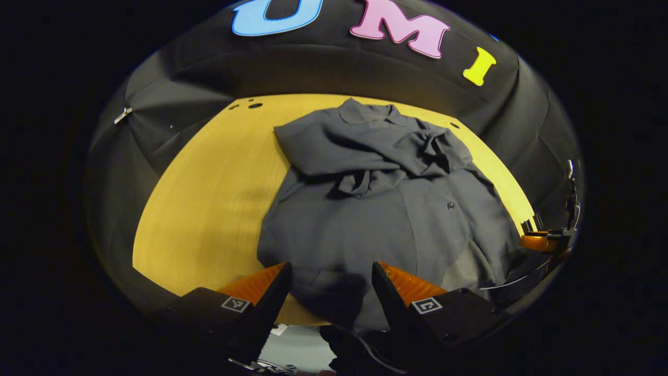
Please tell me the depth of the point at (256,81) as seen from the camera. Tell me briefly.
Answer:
Estimated at 0.442 metres.
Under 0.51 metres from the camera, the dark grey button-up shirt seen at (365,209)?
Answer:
Yes.
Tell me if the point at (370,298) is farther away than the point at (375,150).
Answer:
No.
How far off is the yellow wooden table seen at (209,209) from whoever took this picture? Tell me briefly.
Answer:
It's 0.211 metres away.
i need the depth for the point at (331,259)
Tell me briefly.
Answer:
0.178 metres or so.
